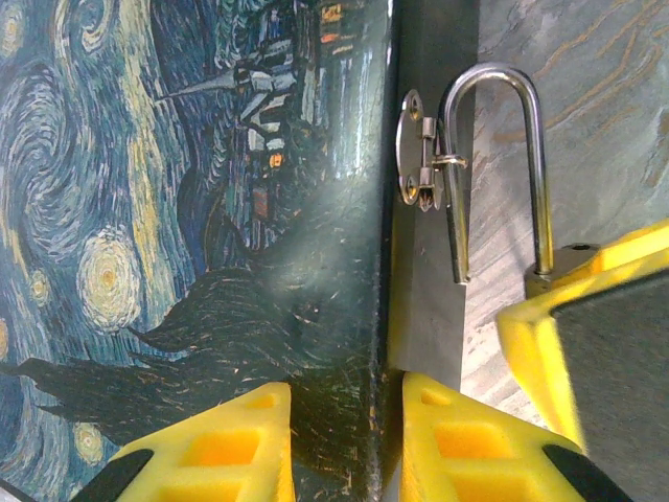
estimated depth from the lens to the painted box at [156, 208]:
11.0 cm
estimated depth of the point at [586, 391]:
7.7 cm
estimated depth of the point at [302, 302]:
8.7 cm
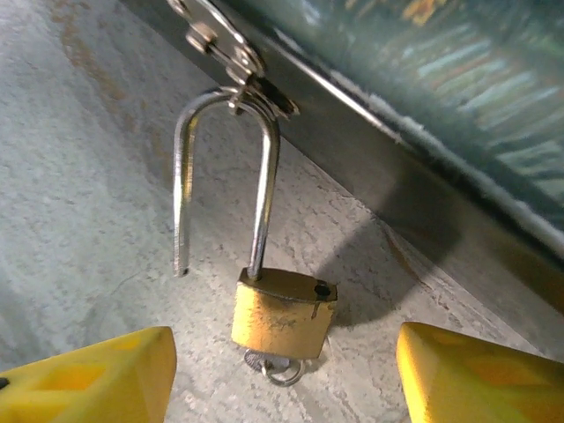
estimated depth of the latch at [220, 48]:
6.1 cm
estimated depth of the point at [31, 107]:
15.7 cm
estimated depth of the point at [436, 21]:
4.0 cm
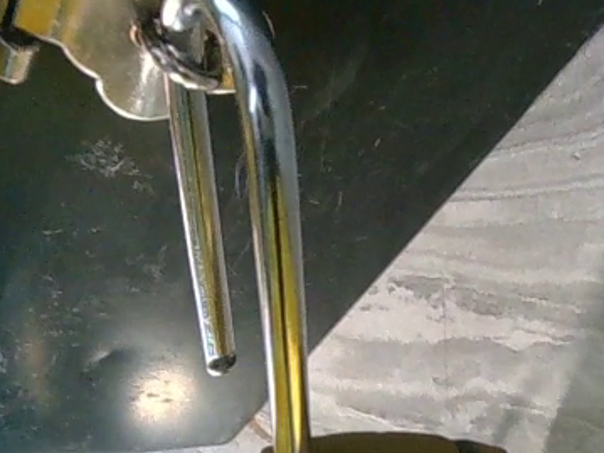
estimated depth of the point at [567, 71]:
9.5 cm
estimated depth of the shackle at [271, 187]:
5.9 cm
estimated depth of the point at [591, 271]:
8.8 cm
